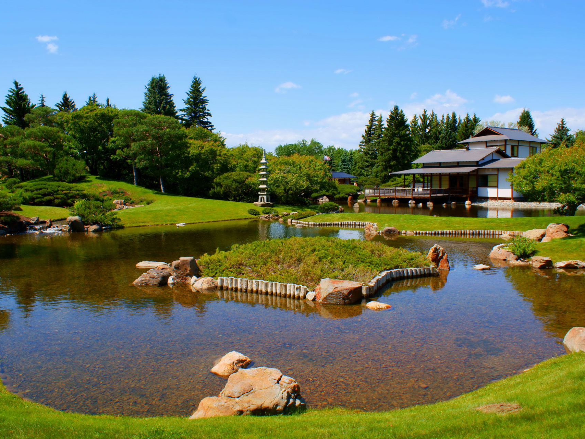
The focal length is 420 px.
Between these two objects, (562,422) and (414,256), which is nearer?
(562,422)

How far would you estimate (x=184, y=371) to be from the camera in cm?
1050

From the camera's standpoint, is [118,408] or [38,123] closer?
[118,408]

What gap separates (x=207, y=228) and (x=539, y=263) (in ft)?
90.3

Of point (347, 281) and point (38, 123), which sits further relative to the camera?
point (38, 123)

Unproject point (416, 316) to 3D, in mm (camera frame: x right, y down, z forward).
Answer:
(4292, 3344, 14396)

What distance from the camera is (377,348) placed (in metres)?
11.7

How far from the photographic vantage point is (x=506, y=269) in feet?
69.4

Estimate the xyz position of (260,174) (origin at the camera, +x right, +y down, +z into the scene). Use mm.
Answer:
(-4273, -6023, 55478)

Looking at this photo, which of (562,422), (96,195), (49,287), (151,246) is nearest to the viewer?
(562,422)

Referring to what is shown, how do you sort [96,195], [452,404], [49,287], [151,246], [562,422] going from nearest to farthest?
1. [562,422]
2. [452,404]
3. [49,287]
4. [151,246]
5. [96,195]

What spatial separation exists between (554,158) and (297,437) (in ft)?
98.0

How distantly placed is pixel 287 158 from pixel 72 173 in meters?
32.2

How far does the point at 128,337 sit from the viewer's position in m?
12.7

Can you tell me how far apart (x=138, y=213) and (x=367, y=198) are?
1426 inches

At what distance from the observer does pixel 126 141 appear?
59365mm

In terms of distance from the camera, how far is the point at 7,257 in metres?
25.3

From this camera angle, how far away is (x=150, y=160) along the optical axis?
58.1 m

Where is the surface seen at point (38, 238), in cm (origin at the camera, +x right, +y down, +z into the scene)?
(-2084, 154, 3378)

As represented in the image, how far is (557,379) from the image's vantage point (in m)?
8.02

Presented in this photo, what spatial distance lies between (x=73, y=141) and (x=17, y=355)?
6186cm

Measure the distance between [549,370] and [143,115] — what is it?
63115 mm

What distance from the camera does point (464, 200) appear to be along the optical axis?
60.2 metres
